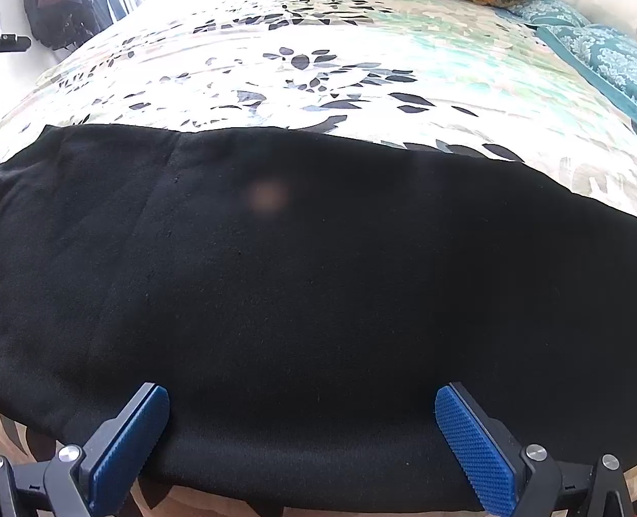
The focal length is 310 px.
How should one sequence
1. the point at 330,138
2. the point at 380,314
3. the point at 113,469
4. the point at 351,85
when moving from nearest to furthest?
1. the point at 113,469
2. the point at 380,314
3. the point at 330,138
4. the point at 351,85

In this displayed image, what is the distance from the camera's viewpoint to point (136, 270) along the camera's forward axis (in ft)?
0.422

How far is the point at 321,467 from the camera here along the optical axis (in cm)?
8.6

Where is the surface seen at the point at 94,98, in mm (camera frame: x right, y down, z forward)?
(-292, -228, 301)

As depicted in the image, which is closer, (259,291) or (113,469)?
(113,469)

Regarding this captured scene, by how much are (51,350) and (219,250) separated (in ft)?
0.336

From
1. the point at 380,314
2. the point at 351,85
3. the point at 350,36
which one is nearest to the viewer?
the point at 380,314

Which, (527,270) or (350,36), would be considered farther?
(350,36)

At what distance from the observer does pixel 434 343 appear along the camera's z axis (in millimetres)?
107

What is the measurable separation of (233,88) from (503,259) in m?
0.262

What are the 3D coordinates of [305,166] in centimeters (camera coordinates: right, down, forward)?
(-0.6, -4.8, 15.7)

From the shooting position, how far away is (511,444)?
0.205 feet

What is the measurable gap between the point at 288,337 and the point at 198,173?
10.7cm

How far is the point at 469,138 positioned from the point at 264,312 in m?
0.183

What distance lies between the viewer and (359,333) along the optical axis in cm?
10.9

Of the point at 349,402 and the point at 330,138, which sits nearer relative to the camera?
the point at 349,402

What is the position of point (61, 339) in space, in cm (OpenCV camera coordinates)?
(-12.5, 3.5, 11.0)

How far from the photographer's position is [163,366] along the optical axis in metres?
0.103

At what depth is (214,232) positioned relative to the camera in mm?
138

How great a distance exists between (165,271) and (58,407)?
8.5 cm

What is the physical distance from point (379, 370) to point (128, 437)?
0.279 ft

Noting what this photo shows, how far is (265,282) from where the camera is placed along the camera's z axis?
0.403 feet

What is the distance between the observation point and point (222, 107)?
0.226 metres
